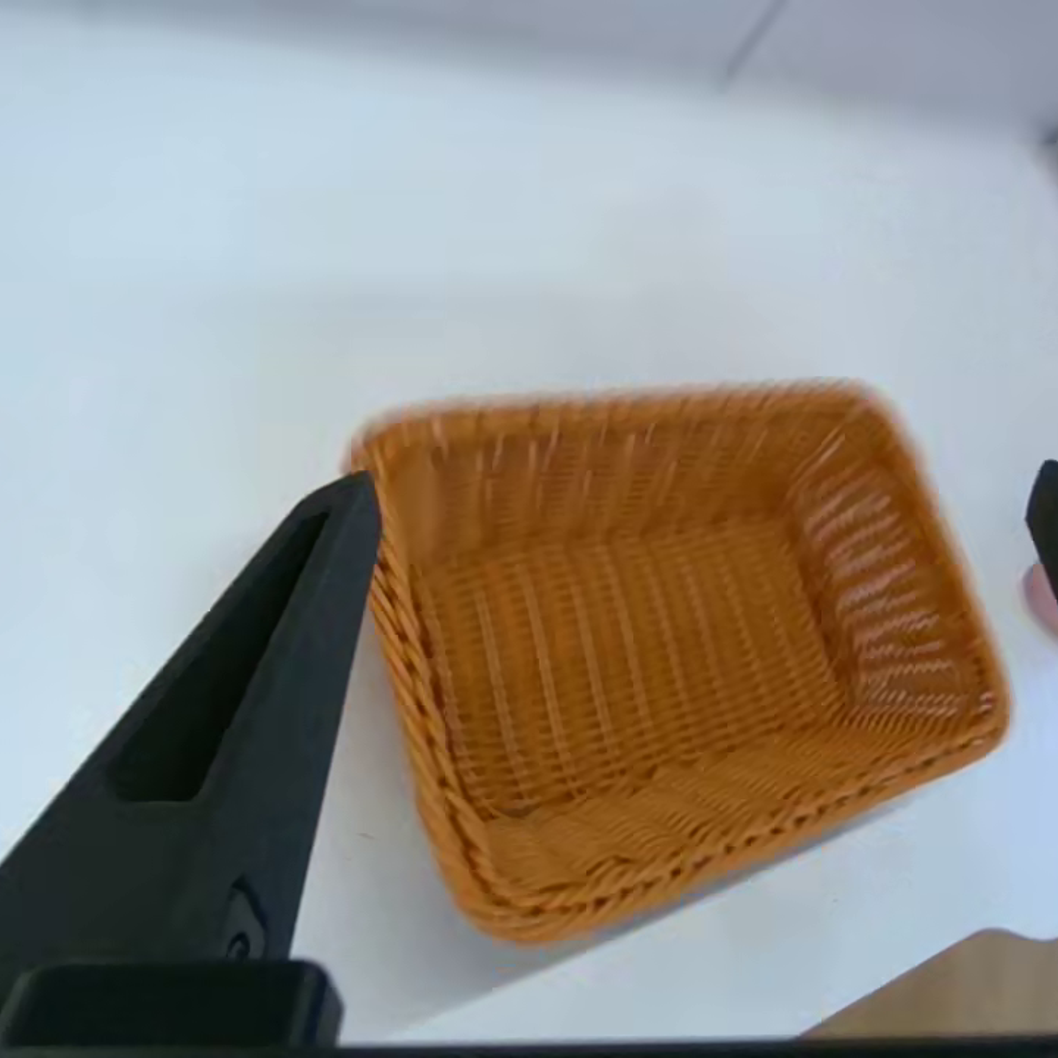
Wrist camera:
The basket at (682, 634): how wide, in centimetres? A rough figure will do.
Maybe 19 cm.

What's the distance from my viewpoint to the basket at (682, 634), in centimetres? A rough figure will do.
Close to 47 cm.

